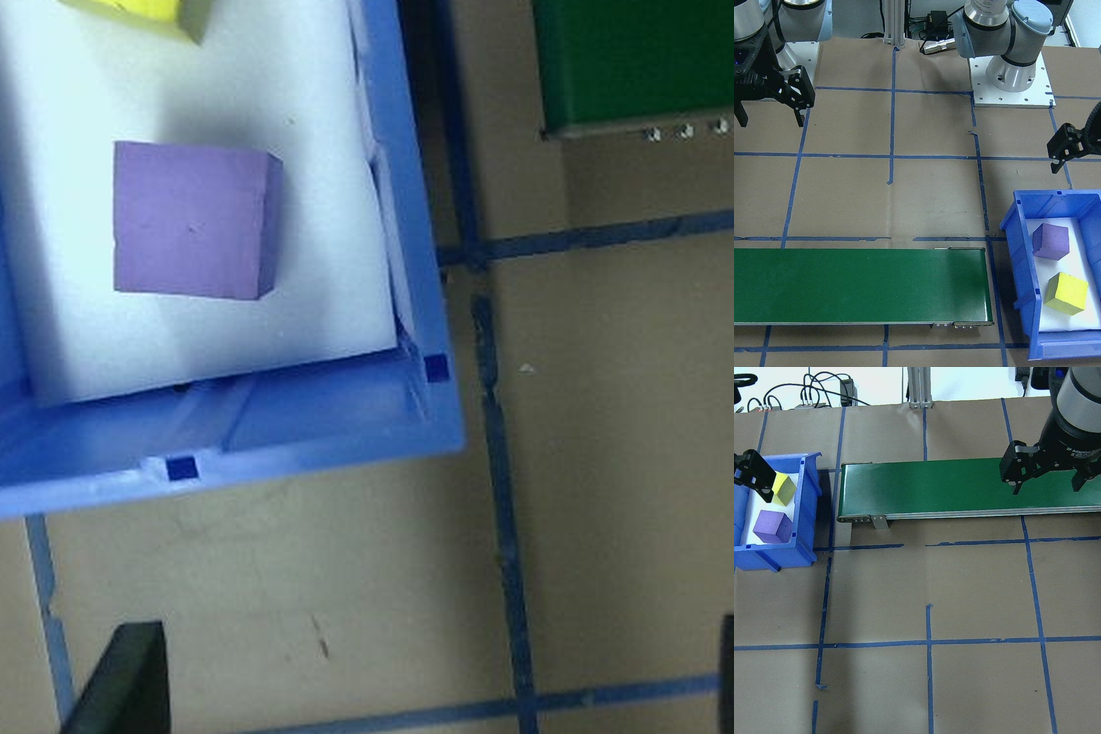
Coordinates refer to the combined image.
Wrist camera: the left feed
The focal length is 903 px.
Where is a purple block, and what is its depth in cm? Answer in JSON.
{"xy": [195, 217], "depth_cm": 35.9}
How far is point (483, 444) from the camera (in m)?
0.465
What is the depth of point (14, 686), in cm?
47.8
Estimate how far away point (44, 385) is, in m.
0.426
